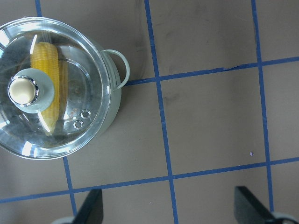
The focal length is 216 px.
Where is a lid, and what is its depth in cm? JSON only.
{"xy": [79, 84], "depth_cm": 41.9}
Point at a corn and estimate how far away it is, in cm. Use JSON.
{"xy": [46, 65], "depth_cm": 39.9}
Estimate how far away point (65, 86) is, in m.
0.415
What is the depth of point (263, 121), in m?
0.508
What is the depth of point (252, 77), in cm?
49.7
